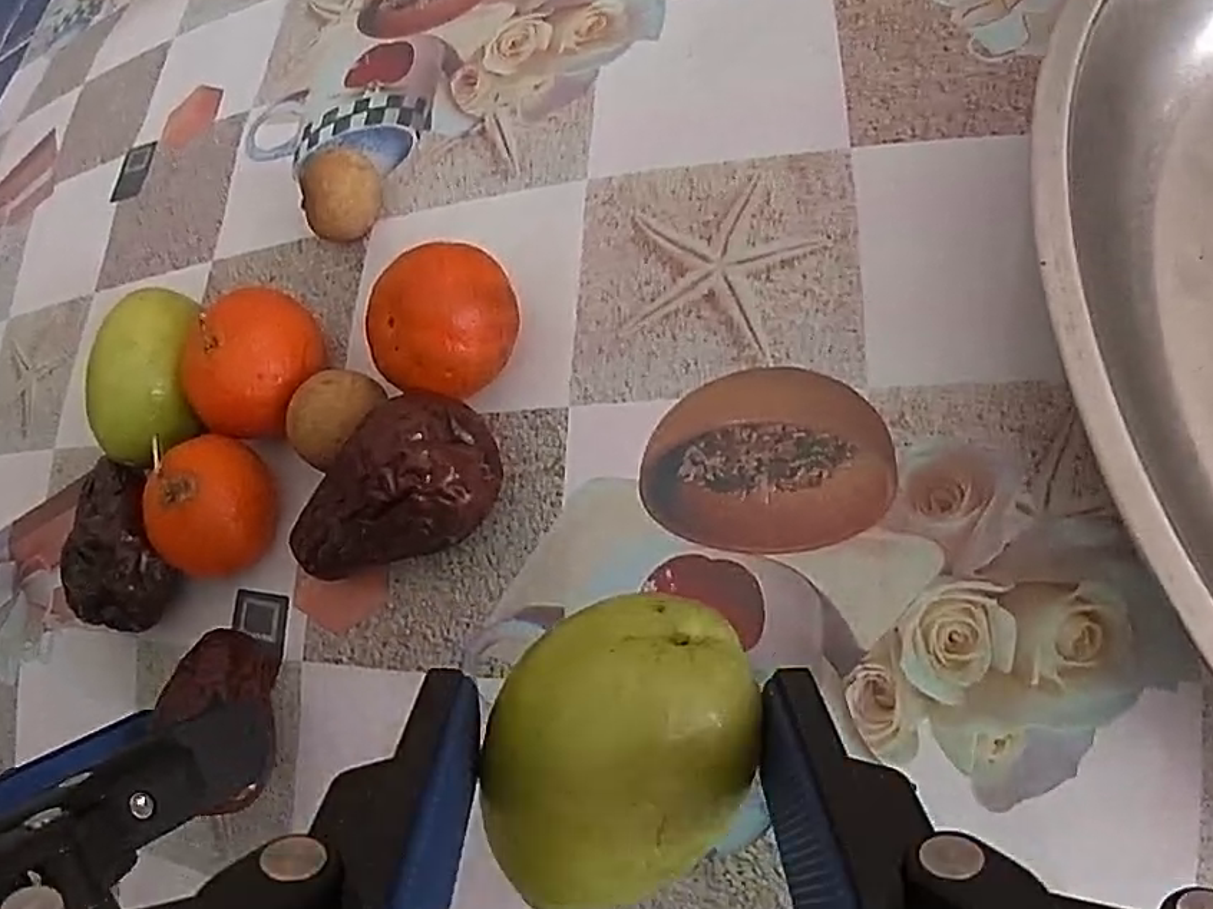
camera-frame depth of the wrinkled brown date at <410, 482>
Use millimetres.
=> ~173 mm
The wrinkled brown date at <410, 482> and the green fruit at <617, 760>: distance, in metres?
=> ~0.085 m
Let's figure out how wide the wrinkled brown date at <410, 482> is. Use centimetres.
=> ~3.2 cm
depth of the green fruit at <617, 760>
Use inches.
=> ~4.2 in
